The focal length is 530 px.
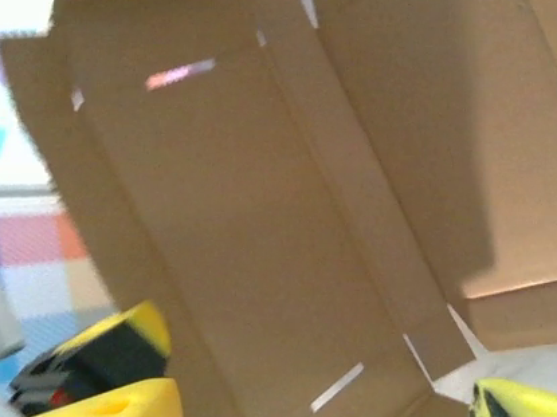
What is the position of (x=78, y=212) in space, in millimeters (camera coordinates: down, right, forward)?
(2, -120, 326)

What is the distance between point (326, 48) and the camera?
0.450 m

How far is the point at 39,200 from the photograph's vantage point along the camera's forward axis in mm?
901

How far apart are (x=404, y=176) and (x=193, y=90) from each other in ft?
0.616

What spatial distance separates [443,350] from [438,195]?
13.5cm

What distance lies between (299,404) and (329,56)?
282 millimetres

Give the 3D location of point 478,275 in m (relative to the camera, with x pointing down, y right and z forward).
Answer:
(0.056, 0.168, 0.431)

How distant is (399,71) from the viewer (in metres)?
0.415

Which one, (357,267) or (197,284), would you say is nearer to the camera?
(197,284)

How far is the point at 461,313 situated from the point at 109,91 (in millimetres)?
334

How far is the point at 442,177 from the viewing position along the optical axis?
0.423 meters

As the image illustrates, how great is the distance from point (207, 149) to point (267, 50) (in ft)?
0.342

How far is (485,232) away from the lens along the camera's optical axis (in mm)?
415

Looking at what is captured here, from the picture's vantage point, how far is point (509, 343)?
42.3 cm

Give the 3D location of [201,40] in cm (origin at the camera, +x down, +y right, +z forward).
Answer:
(-12.4, -5.6, 39.2)

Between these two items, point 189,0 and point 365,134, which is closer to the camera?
point 189,0

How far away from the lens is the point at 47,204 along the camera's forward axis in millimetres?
913

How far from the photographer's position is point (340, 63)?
0.446 metres

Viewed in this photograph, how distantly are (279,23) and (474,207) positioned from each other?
0.714 feet

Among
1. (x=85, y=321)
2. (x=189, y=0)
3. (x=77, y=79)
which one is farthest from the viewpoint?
(x=85, y=321)

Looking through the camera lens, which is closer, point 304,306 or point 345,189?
point 304,306

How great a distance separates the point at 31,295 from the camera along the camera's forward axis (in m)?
0.839

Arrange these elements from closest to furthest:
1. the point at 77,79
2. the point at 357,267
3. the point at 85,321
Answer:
the point at 77,79, the point at 357,267, the point at 85,321
